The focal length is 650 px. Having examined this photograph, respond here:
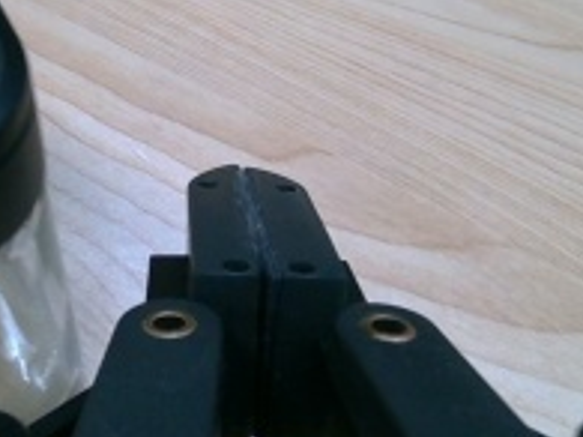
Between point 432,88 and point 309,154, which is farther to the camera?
point 432,88

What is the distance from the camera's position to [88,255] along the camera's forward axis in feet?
0.515

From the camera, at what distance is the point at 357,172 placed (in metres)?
0.187

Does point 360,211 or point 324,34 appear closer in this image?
point 360,211

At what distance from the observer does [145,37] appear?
0.685 ft

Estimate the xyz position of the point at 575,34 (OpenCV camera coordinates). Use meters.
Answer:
(0.097, -0.064, 0.241)

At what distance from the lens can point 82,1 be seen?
0.216 meters

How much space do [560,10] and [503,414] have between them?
220 millimetres

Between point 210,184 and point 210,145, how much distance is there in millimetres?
73

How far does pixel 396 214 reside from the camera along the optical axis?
18.0cm

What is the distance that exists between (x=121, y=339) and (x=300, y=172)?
0.119 m

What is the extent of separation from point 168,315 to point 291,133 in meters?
0.123

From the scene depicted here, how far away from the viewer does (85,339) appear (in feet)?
0.472

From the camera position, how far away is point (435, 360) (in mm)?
71

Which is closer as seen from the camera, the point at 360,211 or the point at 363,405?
the point at 363,405

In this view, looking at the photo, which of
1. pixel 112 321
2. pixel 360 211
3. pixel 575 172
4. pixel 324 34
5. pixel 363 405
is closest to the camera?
pixel 363 405

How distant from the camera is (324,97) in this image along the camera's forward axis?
20.4cm

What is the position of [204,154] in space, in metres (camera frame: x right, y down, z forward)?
(-0.025, -0.018, 0.183)

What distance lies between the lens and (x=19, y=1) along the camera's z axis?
0.692 ft

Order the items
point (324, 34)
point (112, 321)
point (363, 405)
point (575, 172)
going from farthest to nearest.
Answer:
point (324, 34), point (575, 172), point (112, 321), point (363, 405)

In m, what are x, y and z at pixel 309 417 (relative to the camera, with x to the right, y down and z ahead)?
(0.002, 0.025, 0.084)

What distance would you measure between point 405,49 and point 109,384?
0.184 meters

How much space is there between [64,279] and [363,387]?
101 mm
